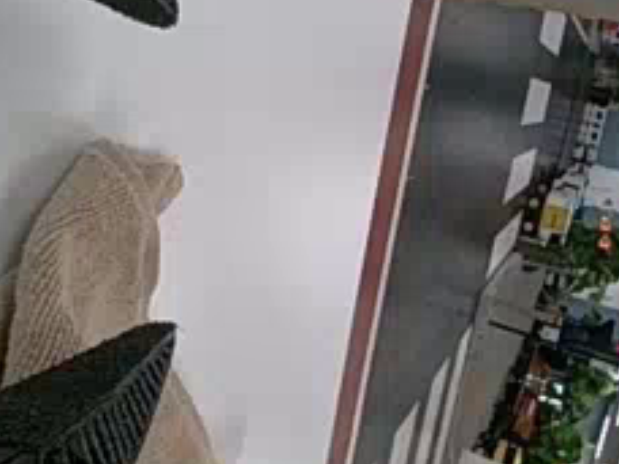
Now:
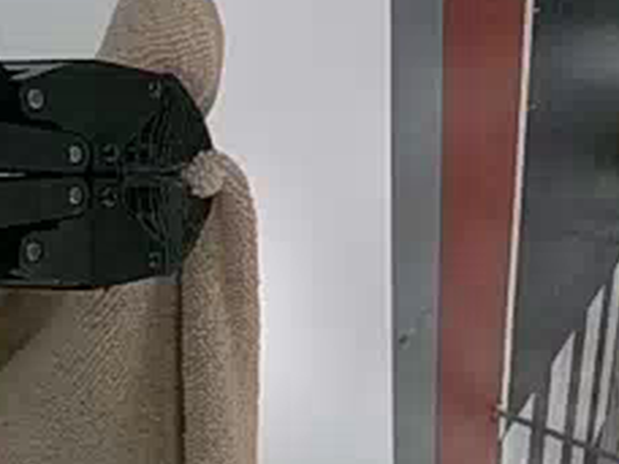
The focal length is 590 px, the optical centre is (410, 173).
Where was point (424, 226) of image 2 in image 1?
hidden
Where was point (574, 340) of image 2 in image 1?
[417, 411]
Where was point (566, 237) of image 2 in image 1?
[423, 306]
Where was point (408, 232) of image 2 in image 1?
hidden
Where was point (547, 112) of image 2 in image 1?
[422, 184]
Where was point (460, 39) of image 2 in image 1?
hidden
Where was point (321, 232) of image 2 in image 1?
[310, 298]
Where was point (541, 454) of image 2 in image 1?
out of view
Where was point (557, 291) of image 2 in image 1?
[409, 360]
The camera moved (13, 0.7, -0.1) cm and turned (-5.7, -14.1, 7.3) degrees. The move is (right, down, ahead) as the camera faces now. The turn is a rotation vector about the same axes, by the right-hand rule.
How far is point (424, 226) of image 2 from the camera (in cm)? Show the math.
In image 1: hidden, so can't triangulate
Depth ≈ 239.0 cm
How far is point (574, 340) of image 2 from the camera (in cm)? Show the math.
In image 1: (417, 411)
Lens distortion: small
Corrected for the turn = (417, 411) rotated by (5.7, 14.1, -7.3) degrees = (590, 341)
Parallax in x = 590 - 574 = 16 px
Pixels from centre = 590 - 410 = 180 px
Depth = (focal length * move right - pixels from centre * move ahead) / parallax = (590 * 13 - 180 * (-0.1)) / 16 = (7670 - (-18)) / 16 = 7688 / 16 = 480.5 cm
